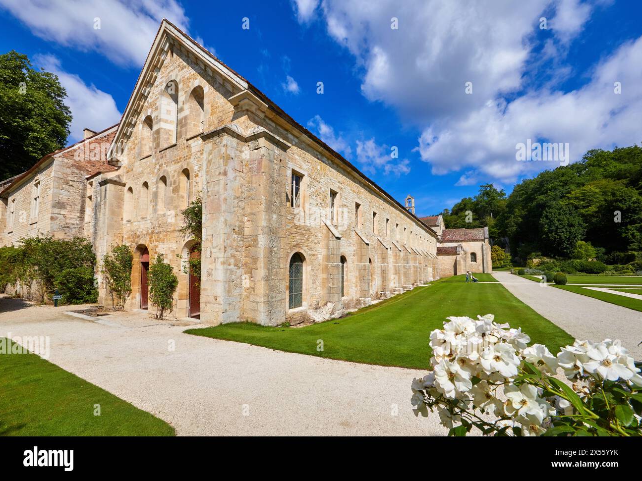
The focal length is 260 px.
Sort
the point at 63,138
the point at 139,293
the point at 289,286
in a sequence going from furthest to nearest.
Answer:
the point at 63,138 > the point at 139,293 > the point at 289,286

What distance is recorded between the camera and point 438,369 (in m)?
1.38

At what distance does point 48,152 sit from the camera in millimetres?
24630

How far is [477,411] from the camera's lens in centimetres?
410

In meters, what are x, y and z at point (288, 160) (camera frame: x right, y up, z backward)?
(-1.41, 3.50, -11.55)

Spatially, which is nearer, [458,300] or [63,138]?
[458,300]

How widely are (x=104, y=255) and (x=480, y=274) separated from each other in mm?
44757

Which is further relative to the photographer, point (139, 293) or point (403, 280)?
point (403, 280)

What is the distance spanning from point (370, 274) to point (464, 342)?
54.9 ft

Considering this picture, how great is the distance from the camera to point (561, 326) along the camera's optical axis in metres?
9.00

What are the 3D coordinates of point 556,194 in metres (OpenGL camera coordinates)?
(44.41, 8.70, -50.01)

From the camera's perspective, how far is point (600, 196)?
46456 millimetres

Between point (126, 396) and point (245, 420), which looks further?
point (126, 396)

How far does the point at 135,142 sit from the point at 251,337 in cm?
1339

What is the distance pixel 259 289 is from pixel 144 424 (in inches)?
226

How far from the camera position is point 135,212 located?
13974 millimetres

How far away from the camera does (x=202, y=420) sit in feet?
12.2

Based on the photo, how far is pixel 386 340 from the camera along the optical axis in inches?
307

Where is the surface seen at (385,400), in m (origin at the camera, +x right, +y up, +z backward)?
(1.04, -2.60, -4.29)

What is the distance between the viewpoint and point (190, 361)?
6.05 metres

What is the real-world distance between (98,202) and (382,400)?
17.7 metres

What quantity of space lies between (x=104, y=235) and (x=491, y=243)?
7408cm

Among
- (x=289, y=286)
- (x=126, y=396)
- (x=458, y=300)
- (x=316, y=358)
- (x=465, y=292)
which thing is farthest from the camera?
(x=465, y=292)
